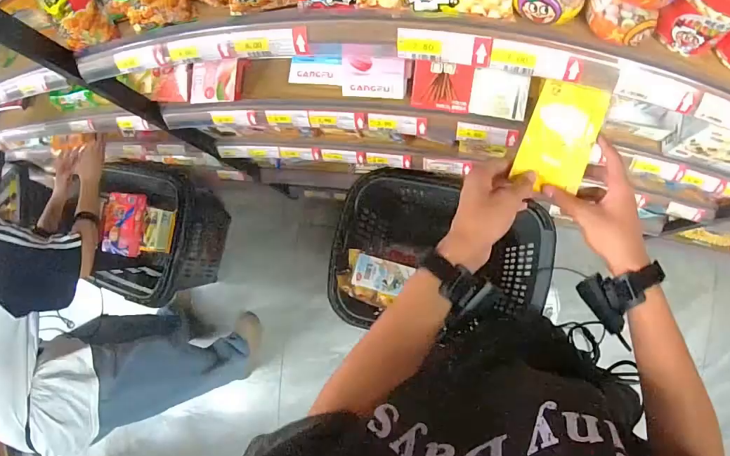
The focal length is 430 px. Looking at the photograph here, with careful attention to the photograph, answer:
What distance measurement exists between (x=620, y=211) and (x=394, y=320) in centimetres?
26.5

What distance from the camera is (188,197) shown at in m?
1.265

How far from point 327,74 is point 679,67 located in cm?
48.4

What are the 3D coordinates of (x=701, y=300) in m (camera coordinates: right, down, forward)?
(1.292, 0.242, 1.288)

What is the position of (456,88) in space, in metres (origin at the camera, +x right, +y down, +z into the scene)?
(0.123, -0.205, 0.595)

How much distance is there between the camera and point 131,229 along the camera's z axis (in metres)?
1.079

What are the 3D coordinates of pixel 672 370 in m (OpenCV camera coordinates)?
(0.289, 0.130, 0.319)

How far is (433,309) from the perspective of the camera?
405 millimetres

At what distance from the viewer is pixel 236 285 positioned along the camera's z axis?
63.28 inches

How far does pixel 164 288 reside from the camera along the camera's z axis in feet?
3.957

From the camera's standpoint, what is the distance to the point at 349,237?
3.586 ft

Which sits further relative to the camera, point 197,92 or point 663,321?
point 197,92

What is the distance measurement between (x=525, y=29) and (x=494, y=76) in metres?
0.203

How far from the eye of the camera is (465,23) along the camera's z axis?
15.47 inches

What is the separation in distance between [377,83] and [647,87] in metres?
0.378

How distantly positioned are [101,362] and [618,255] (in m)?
1.091

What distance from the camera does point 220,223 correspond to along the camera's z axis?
5.134 ft

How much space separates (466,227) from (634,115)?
0.381 meters

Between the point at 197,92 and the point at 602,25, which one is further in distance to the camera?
the point at 197,92

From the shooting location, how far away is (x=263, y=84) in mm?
694
